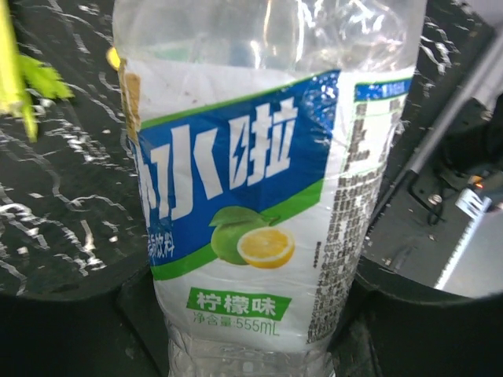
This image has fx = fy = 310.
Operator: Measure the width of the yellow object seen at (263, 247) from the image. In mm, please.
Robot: 12 mm.
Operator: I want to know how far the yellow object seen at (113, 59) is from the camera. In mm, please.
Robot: 372 mm.
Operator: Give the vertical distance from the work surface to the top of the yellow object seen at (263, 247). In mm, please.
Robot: 308 mm.
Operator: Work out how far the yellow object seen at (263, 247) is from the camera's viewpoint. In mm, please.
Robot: 67 mm.
